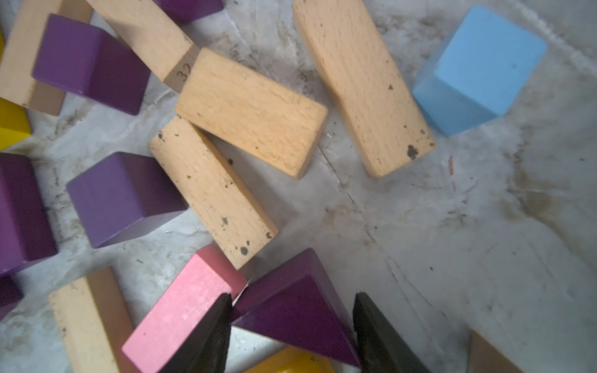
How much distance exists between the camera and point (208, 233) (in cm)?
11.6

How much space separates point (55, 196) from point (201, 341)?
0.138 metres

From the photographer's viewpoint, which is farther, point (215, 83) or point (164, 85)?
point (164, 85)

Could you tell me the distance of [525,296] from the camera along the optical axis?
0.333 ft

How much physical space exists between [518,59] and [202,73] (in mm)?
122

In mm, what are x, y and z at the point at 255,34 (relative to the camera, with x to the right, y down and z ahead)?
(-22, -79, 117)

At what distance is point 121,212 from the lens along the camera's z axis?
9.0cm

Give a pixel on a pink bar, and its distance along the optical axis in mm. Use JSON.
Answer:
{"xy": [181, 310], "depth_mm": 101}

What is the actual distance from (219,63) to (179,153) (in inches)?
1.75

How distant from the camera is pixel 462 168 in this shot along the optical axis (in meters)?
0.106

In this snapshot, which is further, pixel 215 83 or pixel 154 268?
pixel 154 268

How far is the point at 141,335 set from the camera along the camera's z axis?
0.337 ft

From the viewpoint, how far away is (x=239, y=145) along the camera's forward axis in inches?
3.43

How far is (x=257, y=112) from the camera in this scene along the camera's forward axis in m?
0.087

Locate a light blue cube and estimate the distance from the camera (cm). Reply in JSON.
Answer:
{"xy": [481, 68], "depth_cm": 7.8}

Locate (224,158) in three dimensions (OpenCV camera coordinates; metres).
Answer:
(-0.038, -0.013, 0.113)

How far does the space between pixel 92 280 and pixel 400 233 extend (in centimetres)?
16.1

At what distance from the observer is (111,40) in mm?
99

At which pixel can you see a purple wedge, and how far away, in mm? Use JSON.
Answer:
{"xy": [291, 310], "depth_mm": 74}
